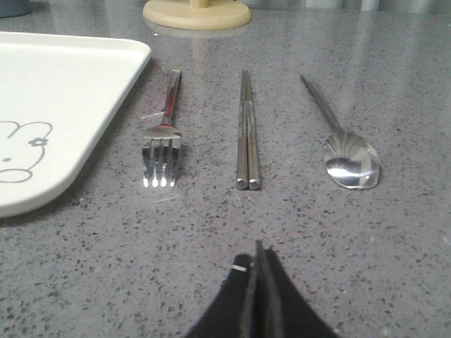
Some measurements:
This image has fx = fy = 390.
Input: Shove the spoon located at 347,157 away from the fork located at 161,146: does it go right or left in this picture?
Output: Right
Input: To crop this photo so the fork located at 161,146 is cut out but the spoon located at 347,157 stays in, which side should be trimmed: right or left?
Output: Left
